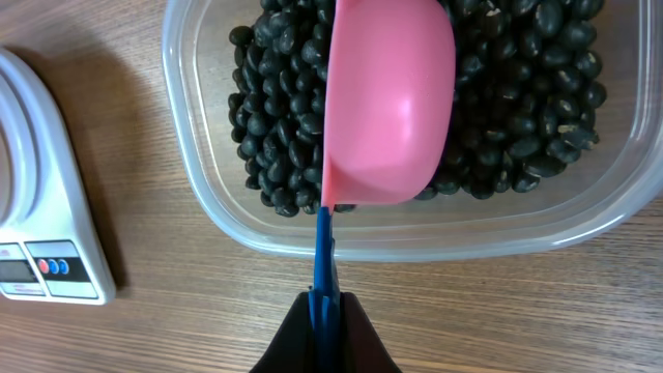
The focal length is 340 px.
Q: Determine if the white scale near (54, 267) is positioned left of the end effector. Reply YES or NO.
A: YES
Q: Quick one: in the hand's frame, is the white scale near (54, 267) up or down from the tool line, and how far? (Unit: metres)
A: Go 0.11 metres down.
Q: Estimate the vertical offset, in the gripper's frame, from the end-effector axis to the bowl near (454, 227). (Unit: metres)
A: Move the gripper 0.02 metres down.
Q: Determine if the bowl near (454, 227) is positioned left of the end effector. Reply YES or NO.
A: NO
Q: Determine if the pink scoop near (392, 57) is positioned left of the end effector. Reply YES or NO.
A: NO
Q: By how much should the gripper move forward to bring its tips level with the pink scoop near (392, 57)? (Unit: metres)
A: 0.03 metres or so.
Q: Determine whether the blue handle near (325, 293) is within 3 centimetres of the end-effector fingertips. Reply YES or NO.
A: YES
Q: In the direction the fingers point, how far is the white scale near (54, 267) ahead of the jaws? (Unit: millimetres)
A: About 153 millimetres, forward only.
